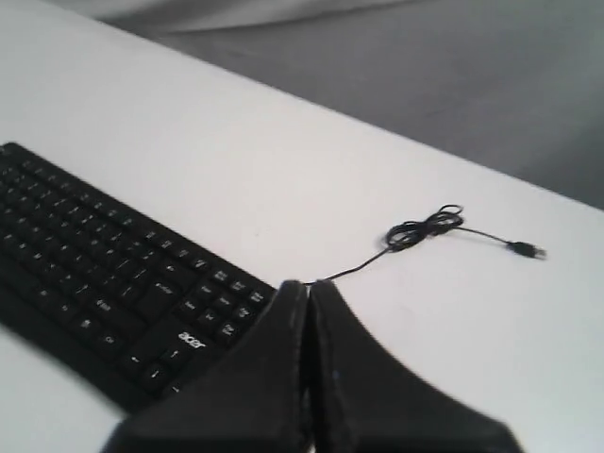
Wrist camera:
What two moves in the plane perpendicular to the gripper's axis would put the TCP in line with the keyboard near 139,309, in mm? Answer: 126 mm to the left, then 129 mm down
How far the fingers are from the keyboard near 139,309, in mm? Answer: 282 mm
